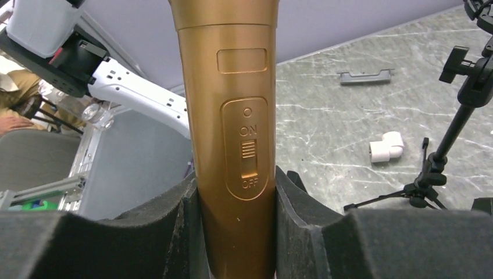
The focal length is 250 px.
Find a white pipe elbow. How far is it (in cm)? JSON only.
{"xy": [385, 149], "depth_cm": 44.5}
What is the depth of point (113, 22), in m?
0.603
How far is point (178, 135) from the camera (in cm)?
68.6
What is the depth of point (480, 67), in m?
0.176
